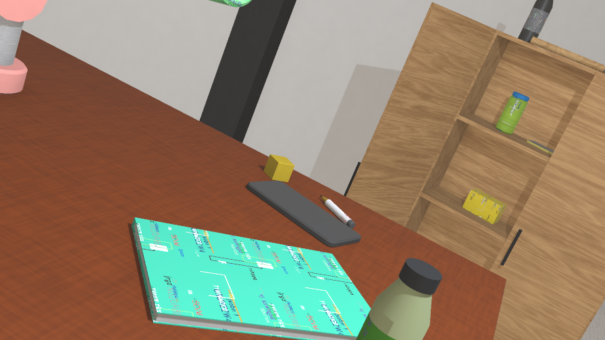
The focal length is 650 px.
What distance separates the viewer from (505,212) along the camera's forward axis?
2.446 meters

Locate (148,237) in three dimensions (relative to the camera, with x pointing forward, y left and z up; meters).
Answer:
(0.625, 0.149, -0.065)

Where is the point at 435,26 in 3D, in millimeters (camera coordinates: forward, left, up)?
(2024, -417, 449)

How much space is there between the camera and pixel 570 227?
212.9 centimetres

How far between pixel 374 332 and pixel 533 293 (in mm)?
1887

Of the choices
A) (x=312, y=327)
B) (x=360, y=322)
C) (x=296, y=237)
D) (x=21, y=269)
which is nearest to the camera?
(x=21, y=269)

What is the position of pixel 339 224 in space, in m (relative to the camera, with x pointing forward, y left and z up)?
(0.860, -0.050, -0.073)

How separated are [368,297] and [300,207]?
19.1 centimetres

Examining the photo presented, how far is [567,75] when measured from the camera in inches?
90.56

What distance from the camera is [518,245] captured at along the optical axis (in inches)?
87.28

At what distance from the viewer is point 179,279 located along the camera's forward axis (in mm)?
576

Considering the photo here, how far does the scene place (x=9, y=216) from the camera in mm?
585

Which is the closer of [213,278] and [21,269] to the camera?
[21,269]

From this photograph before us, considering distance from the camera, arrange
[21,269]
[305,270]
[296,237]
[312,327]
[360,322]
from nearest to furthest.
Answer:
[21,269]
[312,327]
[360,322]
[305,270]
[296,237]

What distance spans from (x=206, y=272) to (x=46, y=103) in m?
0.424

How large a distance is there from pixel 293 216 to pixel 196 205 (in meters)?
0.132

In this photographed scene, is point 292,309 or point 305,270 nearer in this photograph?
point 292,309

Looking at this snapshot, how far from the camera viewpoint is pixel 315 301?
2.078 ft

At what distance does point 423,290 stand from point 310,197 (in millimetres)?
469

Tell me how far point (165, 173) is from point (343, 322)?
0.323 meters

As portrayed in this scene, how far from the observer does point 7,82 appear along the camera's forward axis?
0.843m

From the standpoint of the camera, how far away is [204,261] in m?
0.624
